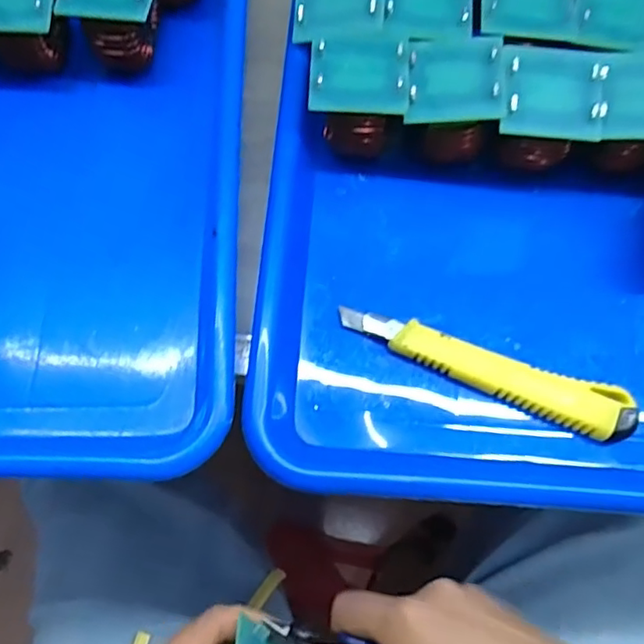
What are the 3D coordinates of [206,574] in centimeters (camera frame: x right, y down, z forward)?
(-9.3, 20.2, 46.9)

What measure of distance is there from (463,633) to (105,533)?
353mm

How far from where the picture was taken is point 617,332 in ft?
0.926

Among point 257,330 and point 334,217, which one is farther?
point 334,217

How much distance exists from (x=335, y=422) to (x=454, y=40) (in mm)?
193

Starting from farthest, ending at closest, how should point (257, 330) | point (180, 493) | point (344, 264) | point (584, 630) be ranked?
point (180, 493), point (584, 630), point (344, 264), point (257, 330)

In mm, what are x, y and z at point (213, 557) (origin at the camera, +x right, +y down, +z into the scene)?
(-88, 192, 475)

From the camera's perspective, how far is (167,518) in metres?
0.490

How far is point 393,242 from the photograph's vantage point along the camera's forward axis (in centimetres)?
29.8

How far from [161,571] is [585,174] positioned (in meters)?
0.421

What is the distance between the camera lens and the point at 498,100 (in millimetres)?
272

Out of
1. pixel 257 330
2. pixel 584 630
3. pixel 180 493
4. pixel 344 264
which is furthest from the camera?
pixel 180 493

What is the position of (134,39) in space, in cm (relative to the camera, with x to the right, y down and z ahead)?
(-9.9, -15.0, 31.0)

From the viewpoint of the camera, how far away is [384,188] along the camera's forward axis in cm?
30.6

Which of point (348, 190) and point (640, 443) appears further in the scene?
point (348, 190)

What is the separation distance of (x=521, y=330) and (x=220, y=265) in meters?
0.147

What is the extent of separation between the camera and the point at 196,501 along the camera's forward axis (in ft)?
1.664

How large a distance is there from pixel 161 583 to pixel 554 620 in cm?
29.3

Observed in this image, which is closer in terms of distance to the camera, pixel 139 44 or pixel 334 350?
pixel 334 350

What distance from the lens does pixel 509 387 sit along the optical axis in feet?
0.859

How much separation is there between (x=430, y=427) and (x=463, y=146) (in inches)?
5.61

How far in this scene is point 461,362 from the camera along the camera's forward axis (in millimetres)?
266

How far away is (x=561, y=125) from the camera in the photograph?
0.896 ft
